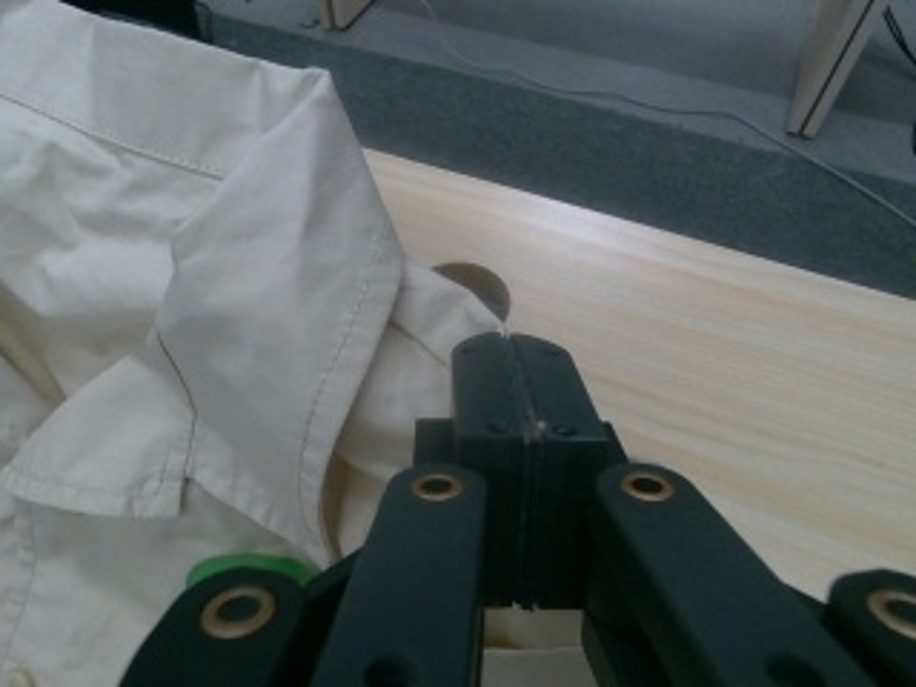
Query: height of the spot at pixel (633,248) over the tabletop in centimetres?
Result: ~0.0 centimeters.
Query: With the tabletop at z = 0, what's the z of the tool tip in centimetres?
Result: ~14.2 centimeters.
